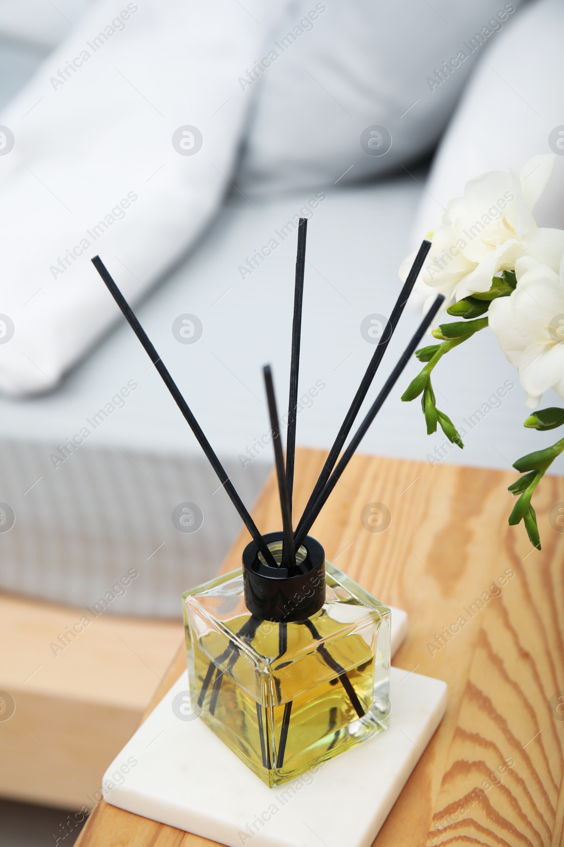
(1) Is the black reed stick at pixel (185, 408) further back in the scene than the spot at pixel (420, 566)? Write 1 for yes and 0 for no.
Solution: 0
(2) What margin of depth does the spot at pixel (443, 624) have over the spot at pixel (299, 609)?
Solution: 137 mm
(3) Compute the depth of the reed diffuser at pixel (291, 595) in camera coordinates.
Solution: 427 mm
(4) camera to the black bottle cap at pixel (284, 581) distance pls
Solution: 423 mm
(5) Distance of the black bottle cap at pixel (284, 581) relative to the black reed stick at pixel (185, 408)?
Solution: 74 mm
